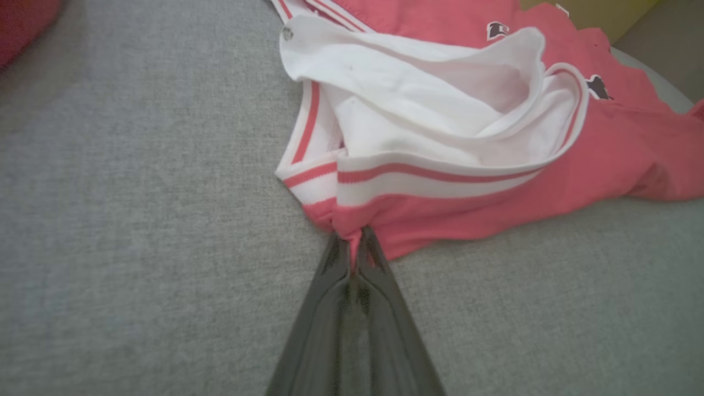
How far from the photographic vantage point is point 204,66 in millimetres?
121

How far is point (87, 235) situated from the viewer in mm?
79

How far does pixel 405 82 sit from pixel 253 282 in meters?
0.099

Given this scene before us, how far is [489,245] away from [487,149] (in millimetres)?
42

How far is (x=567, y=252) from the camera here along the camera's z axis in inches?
5.17

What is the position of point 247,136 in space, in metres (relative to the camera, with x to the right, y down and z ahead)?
(-0.043, -0.030, 0.109)

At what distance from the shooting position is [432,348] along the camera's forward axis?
0.095 meters

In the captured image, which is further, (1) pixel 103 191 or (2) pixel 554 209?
(2) pixel 554 209

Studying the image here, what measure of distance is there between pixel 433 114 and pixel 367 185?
0.046m

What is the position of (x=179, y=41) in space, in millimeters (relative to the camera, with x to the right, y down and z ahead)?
(-83, -80, 125)

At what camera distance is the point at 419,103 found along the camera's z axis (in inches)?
4.40

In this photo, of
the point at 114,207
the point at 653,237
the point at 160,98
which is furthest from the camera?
the point at 653,237

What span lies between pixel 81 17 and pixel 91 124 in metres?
0.072

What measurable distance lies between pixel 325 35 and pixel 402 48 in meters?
0.036

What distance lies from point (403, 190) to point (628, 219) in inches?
6.48

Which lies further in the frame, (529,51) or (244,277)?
(529,51)

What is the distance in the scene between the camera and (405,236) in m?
0.105

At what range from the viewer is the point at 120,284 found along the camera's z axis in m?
0.076

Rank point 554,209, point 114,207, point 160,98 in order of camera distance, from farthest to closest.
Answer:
1. point 554,209
2. point 160,98
3. point 114,207

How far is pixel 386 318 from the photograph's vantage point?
0.067 m

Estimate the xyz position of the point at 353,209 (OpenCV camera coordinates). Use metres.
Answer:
(0.001, 0.000, 0.092)

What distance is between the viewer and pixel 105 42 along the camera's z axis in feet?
0.372
